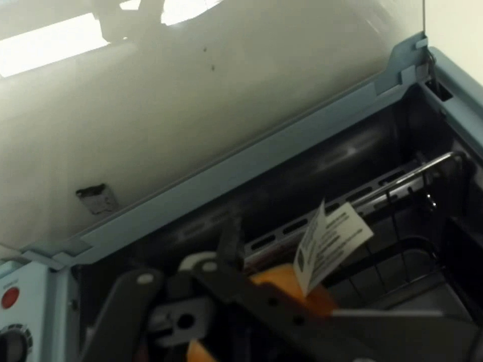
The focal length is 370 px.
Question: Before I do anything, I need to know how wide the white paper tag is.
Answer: 2.3 cm.

